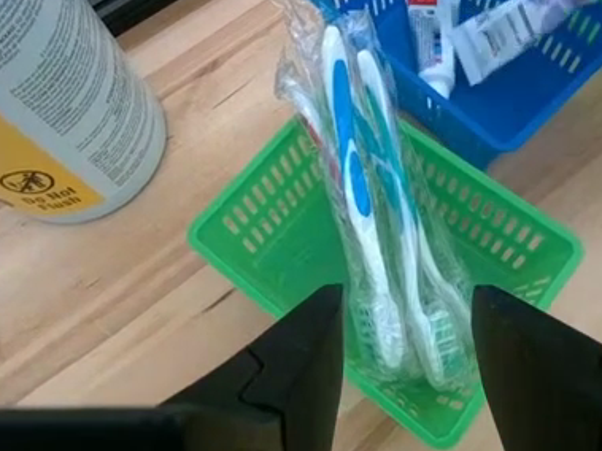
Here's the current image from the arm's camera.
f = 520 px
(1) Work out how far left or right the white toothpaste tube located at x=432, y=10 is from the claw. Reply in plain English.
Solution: 1.3 inches right, approximately.
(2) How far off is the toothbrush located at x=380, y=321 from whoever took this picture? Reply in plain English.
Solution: Maybe 9.2 inches.
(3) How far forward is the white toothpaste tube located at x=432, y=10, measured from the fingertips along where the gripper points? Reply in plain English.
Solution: 10.6 inches in the pointing direction.
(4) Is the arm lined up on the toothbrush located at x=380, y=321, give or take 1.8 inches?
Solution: no
